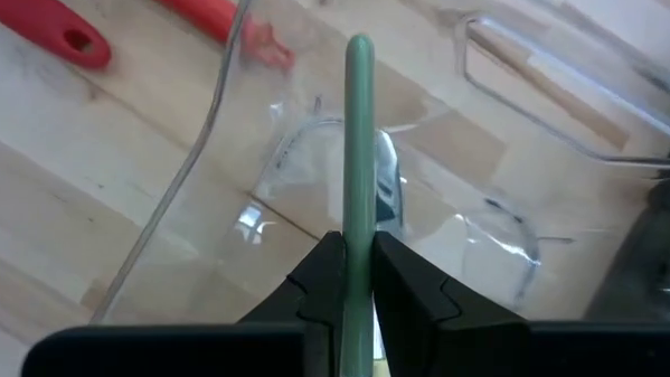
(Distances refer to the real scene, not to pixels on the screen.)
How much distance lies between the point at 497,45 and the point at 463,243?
10.4cm

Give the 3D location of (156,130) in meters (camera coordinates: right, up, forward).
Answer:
(-0.083, 0.027, 0.168)

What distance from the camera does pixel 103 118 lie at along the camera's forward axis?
0.543 ft

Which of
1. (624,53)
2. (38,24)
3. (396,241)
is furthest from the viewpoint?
(624,53)

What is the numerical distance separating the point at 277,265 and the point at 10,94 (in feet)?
0.474

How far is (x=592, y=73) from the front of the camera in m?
0.194

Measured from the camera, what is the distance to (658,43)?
19.9cm

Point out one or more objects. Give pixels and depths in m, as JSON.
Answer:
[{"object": "pale green utensil handle", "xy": [358, 158], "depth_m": 0.095}]

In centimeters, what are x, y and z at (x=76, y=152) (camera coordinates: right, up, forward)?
(-11.8, 1.6, 16.4)

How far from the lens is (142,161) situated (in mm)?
167

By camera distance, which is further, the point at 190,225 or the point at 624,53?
the point at 624,53

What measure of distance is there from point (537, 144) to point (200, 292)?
182 mm

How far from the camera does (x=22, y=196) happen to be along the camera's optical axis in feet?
0.526

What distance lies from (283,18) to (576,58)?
0.155 meters

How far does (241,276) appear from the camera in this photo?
0.168 metres

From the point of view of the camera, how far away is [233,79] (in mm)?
171

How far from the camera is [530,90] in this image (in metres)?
0.190

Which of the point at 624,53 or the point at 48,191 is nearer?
the point at 48,191
